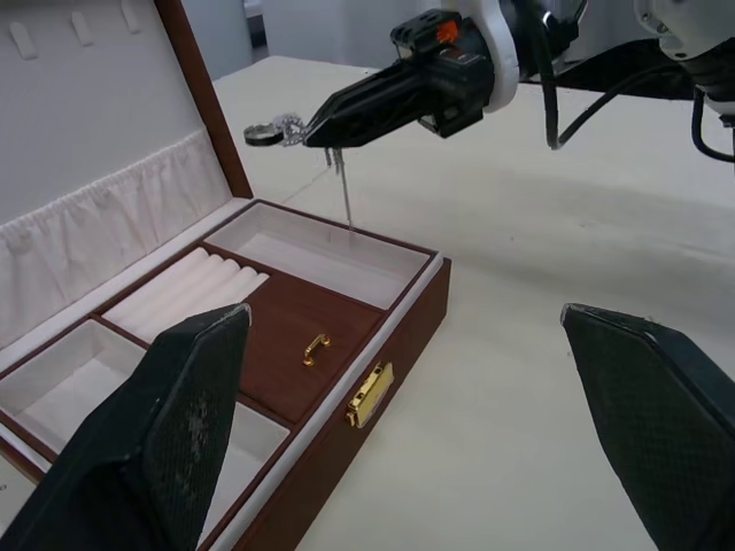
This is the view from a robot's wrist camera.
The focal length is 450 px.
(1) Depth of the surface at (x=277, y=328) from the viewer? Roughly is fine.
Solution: About 25 cm.
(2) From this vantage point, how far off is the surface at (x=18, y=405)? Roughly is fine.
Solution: About 24 cm.
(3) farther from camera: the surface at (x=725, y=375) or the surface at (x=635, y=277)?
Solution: The surface at (x=635, y=277).
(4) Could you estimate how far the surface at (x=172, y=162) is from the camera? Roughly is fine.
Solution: About 32 cm.
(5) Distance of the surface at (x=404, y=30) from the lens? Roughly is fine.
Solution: About 24 cm.
